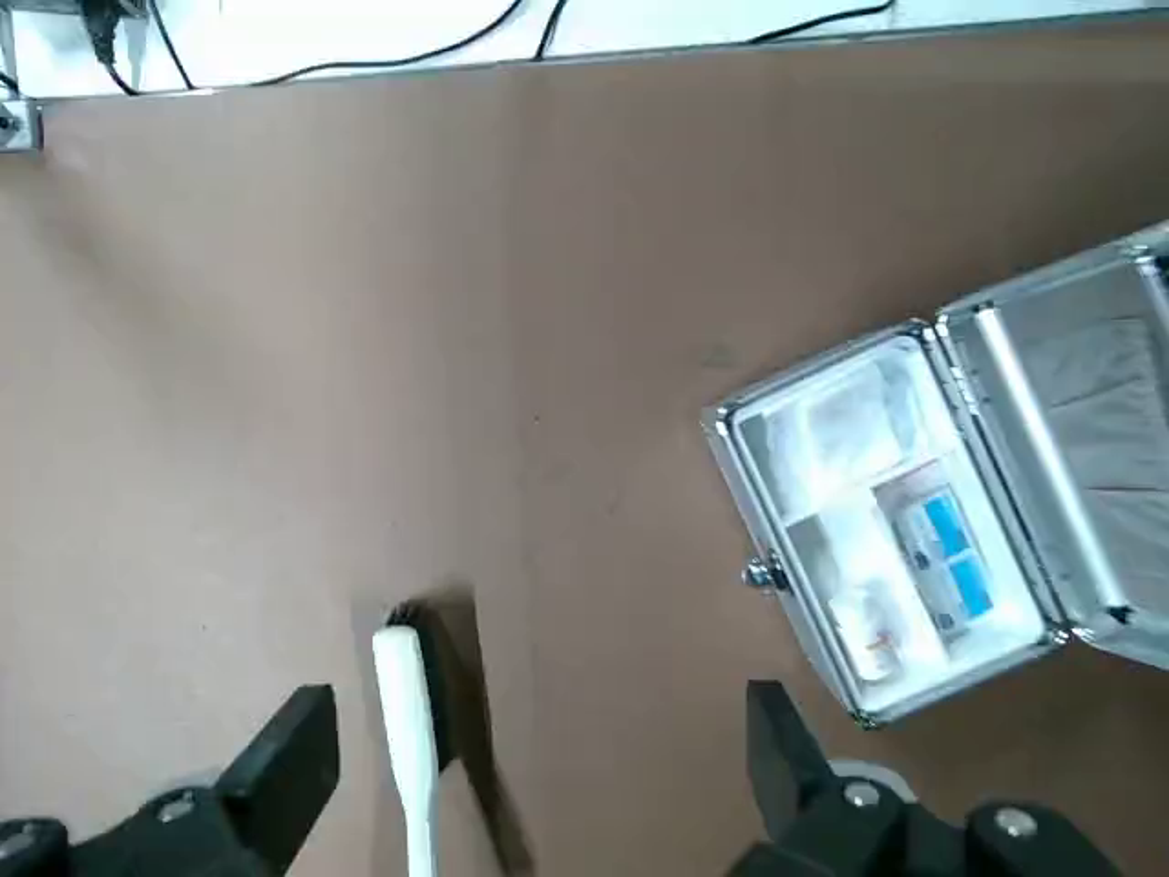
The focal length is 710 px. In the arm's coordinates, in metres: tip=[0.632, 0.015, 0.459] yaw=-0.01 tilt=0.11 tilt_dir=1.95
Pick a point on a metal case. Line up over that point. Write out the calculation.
Metal case: pixel (895, 519)
Going straight down, the gripper lands at: (601, 495)
Error right in the picture ~ 0.215 m
Error up in the picture ~ -0.010 m
Picture right, in the arm's axes = (cos(yaw), sin(yaw)) = (cos(-0.01), sin(-0.01)) = (1.000, -0.010)
Picture up, in the arm's axes = (-sin(yaw), cos(yaw)) = (0.010, 1.000)
Move = error right * picture right + error up * picture up = 0.215 * (1.000, -0.010) + (-0.010) * (0.010, 1.000) = (0.215, -0.012) m
Target = tip + move = (0.632, 0.015) + (0.215, -0.012) = (0.847, 0.003) m
Distance to move = sqrt(0.215**2 + (-0.012)**2) = 0.215 m
Lined up before moving (within 0.02 m)? 0.215 >= 0.02, so no
